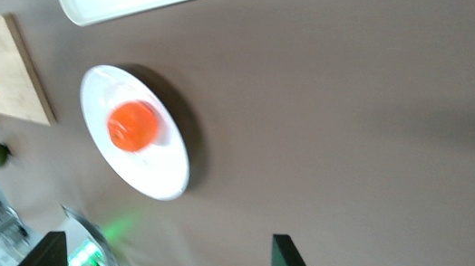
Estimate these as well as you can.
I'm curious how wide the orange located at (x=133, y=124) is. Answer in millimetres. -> 69
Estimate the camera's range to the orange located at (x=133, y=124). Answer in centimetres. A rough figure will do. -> 47
